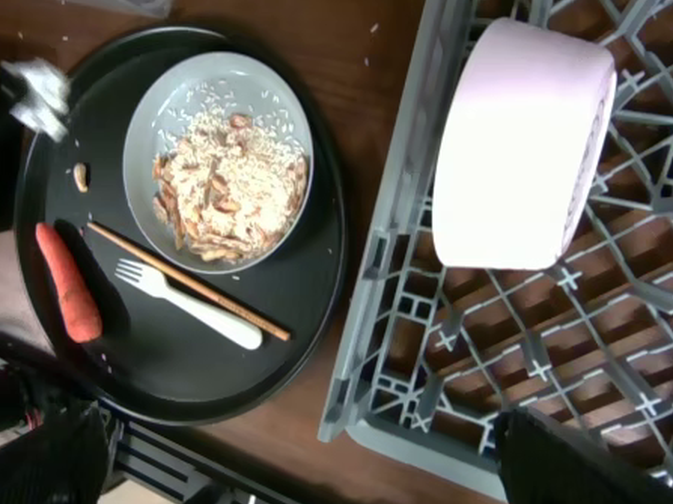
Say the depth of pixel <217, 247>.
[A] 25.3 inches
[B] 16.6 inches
B
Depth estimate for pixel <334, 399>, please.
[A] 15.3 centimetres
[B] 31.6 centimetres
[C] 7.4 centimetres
B
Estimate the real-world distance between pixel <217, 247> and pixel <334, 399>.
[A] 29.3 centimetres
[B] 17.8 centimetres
B
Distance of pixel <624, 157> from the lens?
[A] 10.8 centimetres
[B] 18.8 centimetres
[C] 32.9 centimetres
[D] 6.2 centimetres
C
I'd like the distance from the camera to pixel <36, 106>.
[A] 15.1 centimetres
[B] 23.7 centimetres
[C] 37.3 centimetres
C
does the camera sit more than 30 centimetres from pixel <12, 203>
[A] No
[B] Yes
B
